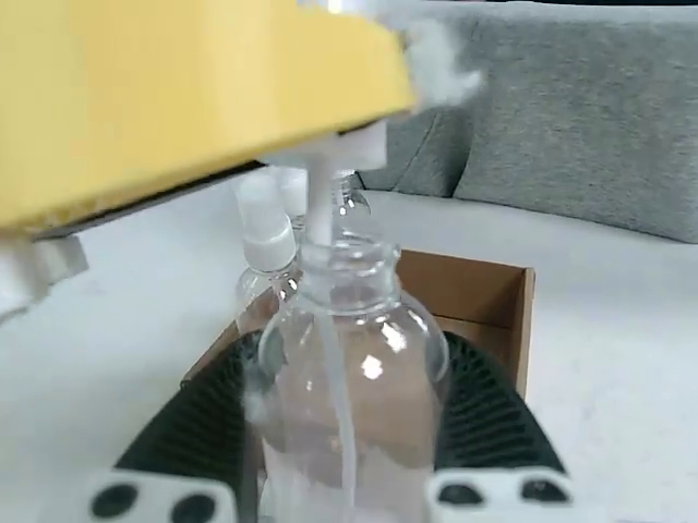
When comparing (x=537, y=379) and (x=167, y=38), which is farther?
(x=537, y=379)

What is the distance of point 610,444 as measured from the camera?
27.1cm

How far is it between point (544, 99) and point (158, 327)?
0.365 metres

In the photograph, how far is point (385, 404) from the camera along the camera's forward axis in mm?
99

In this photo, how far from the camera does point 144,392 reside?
11.83 inches

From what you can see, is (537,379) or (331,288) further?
(537,379)

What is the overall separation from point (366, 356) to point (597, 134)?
1.336 feet

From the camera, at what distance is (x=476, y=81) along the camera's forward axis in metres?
0.441

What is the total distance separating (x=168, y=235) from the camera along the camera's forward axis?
474mm

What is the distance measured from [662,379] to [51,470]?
14.09 inches

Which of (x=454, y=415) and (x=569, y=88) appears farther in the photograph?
(x=569, y=88)

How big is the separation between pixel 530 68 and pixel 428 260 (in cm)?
19.9

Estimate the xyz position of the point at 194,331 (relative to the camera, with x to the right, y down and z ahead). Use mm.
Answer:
(-117, 50, 352)

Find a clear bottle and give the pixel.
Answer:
[349, 426]

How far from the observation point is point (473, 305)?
357 mm

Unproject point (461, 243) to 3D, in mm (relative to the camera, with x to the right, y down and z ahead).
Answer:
(98, -18, 468)

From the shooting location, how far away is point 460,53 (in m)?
0.433

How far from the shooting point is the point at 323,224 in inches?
3.75
